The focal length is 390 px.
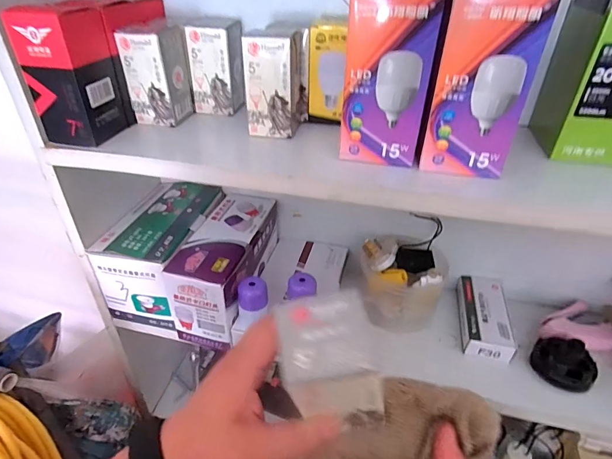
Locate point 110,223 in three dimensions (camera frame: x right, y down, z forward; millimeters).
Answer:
(-274, -8, 527)

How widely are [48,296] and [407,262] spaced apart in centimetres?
125.2

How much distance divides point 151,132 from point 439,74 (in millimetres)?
322

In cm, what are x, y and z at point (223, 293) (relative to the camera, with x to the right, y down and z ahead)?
(-9.7, 7.5, 44.9)

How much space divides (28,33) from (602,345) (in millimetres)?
742

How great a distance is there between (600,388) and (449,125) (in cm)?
37.9

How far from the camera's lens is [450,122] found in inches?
13.30

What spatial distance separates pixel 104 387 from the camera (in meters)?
0.674

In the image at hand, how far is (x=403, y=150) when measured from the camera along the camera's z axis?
0.365 meters

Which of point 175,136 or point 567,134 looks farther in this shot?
point 175,136

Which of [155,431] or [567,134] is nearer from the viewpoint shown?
[155,431]

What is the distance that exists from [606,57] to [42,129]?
532 mm

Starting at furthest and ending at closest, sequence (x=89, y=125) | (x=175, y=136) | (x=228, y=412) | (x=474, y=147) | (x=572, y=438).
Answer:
1. (x=572, y=438)
2. (x=175, y=136)
3. (x=89, y=125)
4. (x=474, y=147)
5. (x=228, y=412)

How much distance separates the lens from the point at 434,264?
0.532 m

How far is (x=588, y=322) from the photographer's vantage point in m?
0.545

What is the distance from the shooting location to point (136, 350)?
69.3cm

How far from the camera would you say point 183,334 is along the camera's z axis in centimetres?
52.2

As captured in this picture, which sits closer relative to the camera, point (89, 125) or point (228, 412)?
point (228, 412)

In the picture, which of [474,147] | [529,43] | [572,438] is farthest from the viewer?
[572,438]

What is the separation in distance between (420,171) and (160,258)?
1.054 ft

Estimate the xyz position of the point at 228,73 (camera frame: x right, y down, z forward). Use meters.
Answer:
(-0.092, -0.186, 0.455)

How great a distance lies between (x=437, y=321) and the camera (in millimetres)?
563

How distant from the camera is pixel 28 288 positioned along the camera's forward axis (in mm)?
1244
